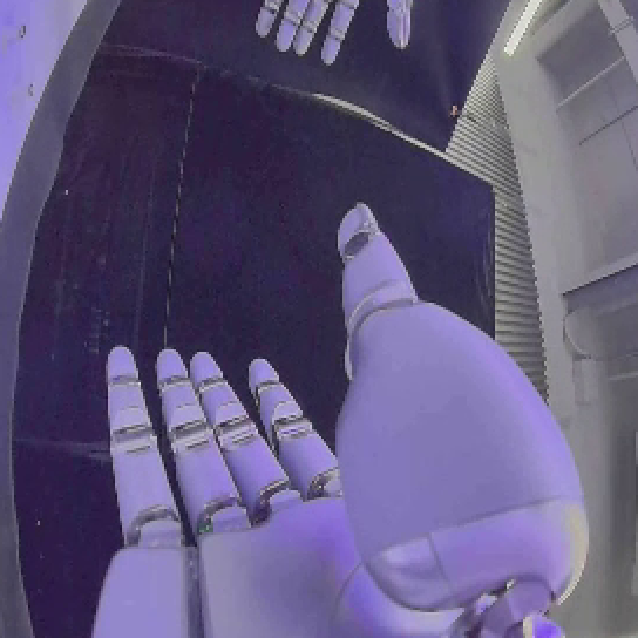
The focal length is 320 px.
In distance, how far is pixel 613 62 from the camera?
1444mm

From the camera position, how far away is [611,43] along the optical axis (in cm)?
142.1

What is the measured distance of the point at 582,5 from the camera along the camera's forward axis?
155.1 centimetres

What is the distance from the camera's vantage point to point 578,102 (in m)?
1.875

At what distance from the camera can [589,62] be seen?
5.374 ft

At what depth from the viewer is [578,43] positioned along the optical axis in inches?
66.57

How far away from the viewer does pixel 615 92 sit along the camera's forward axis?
155.5cm

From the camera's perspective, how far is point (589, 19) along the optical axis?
60.39 inches
